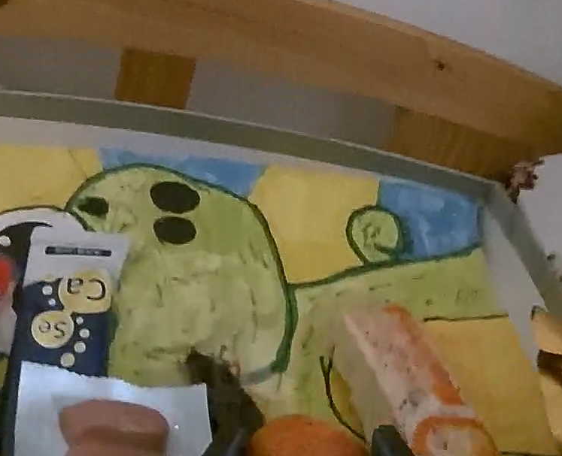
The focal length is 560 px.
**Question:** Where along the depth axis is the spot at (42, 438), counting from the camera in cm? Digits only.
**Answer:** 15.1

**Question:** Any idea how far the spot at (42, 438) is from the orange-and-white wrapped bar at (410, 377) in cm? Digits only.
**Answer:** 12.9

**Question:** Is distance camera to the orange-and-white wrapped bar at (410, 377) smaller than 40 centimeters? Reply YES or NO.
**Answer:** YES

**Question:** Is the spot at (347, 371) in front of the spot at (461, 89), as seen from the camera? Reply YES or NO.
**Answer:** YES

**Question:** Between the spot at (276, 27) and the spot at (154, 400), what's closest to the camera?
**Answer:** spot at (154, 400)

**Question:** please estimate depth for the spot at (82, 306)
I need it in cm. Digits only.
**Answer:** 20.6

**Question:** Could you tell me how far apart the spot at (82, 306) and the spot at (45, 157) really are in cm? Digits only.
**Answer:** 10.7

